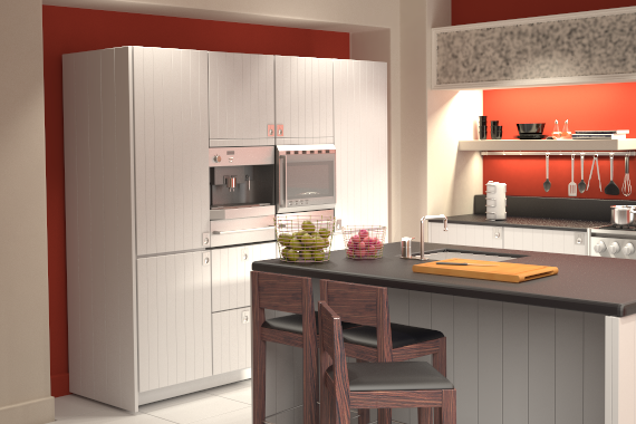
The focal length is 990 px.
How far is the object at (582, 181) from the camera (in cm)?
795.1
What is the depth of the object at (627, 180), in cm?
768.4
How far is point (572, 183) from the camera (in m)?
8.081
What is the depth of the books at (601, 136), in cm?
766.6
